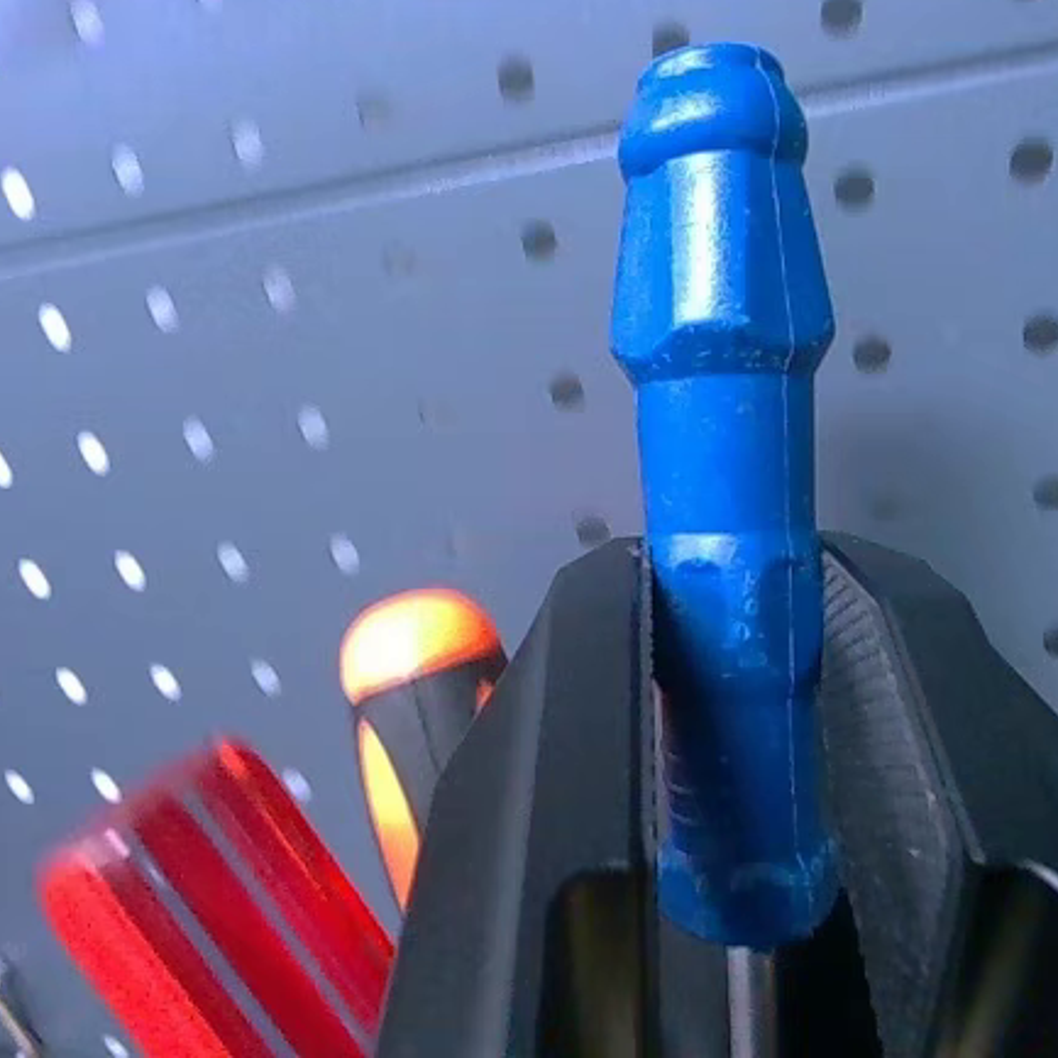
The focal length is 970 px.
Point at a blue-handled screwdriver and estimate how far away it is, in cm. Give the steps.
Position in the image: (719, 445)
Opposite edges: (722, 45), (725, 944)
Apparent size = sqrt((725 - 722)**2 + (944 - 45)**2) = 899 px
True size ~ 8.5 cm
Distance from the camera = focal length * true size / apparent size = 970 * 8.5 / 899 = 9.2 cm
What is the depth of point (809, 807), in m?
0.090
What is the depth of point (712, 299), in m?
0.087
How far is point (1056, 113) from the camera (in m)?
0.149
